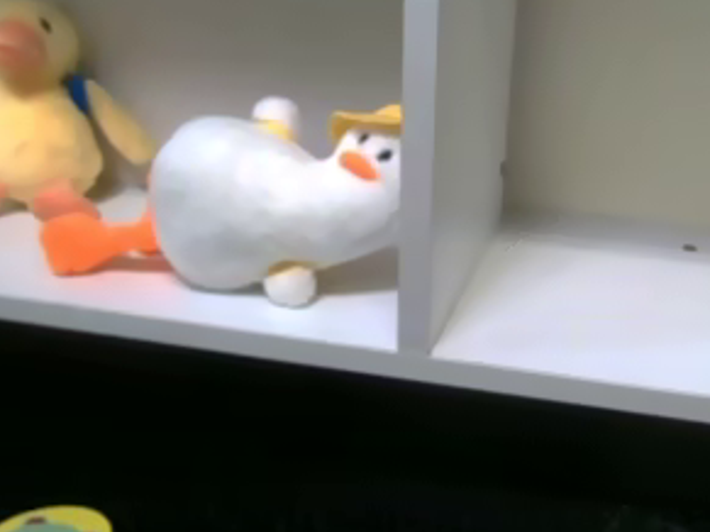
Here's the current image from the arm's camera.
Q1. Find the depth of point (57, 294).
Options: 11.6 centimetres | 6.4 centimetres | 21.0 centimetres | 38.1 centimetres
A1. 38.1 centimetres

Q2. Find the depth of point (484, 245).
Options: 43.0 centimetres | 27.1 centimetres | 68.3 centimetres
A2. 43.0 centimetres

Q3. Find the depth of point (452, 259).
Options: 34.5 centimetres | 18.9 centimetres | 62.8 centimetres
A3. 34.5 centimetres

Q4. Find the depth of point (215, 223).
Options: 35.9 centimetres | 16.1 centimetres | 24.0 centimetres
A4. 35.9 centimetres

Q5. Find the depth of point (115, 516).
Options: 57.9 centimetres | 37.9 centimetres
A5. 37.9 centimetres

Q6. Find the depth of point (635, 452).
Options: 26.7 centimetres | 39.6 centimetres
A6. 39.6 centimetres

